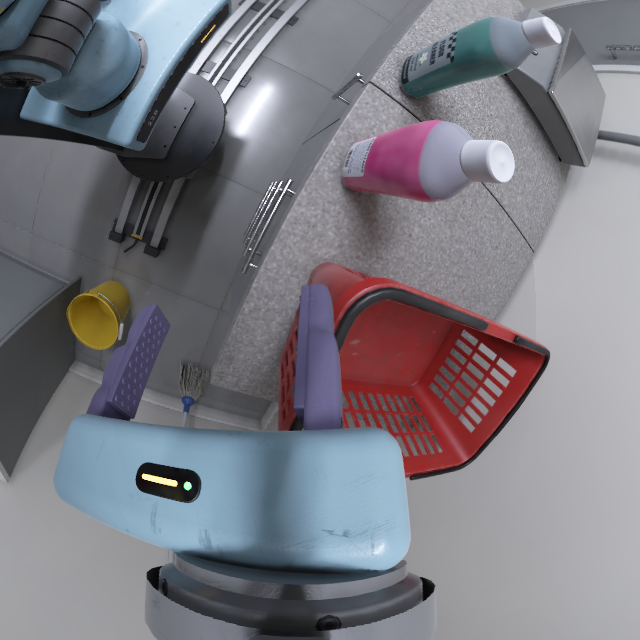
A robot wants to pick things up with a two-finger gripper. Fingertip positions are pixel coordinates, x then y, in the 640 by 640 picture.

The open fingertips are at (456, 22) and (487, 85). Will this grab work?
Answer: No

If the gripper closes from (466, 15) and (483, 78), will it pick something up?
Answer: No

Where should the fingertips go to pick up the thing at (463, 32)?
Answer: [[476, 18], [497, 80]]

